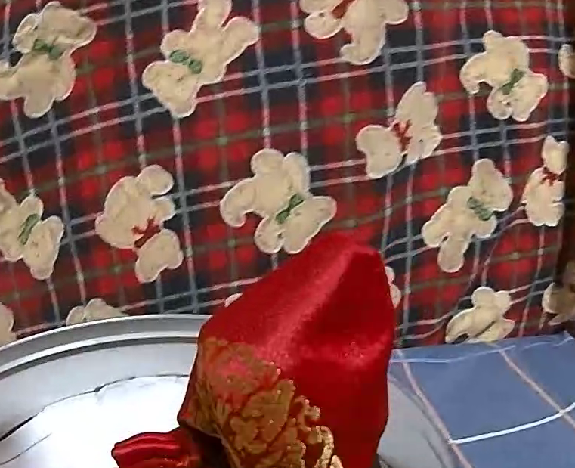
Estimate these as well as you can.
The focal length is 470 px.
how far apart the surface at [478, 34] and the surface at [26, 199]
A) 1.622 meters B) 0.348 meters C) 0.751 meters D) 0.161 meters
B
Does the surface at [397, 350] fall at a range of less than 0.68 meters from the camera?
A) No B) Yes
B
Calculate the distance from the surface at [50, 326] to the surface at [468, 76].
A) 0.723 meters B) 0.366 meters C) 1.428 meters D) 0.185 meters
B
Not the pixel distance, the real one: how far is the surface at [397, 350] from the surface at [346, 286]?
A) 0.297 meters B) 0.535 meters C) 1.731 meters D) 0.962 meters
A
